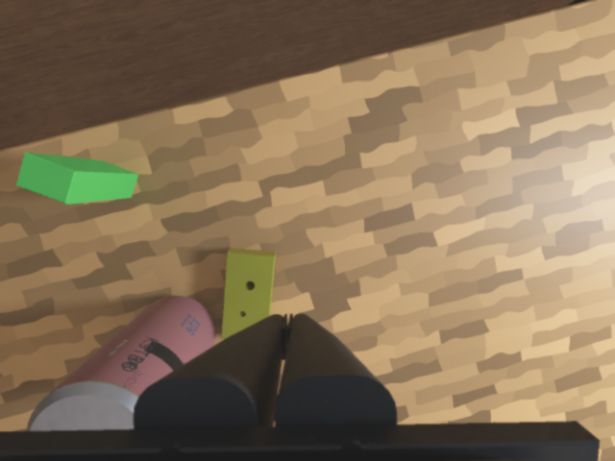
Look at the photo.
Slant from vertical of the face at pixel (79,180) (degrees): 1 degree
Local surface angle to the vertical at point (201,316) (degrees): 0 degrees
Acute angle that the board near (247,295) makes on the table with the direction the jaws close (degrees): 83 degrees
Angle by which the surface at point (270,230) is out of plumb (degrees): 90 degrees
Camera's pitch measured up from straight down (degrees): 10 degrees
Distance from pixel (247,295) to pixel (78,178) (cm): 14 centimetres
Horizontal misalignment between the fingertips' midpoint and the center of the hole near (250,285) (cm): 4 centimetres
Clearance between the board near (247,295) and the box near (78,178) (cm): 9 centimetres
